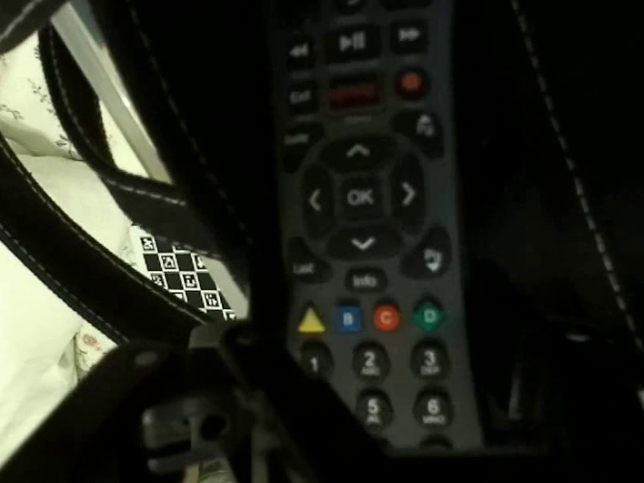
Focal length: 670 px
Is the distance from the camera to point [105, 343] smaller than the distance from the camera to point [452, 261]? Answer yes or no. no
Which is farther out, point [6, 343] or point [365, 140]? point [6, 343]
Which lies at a shorter distance from the camera: point [446, 314] or point [237, 368]? point [237, 368]
Depth reading at point [325, 265] (inches)? Round it. Leave out the unit. 6
From point [446, 314], how far is point [325, 265] (inches)? Round it. Leave out the unit. 1
Give an estimate of the distance between point [105, 343] and point [365, 140]. I need it in inches. Round it. Leave out the unit. 27
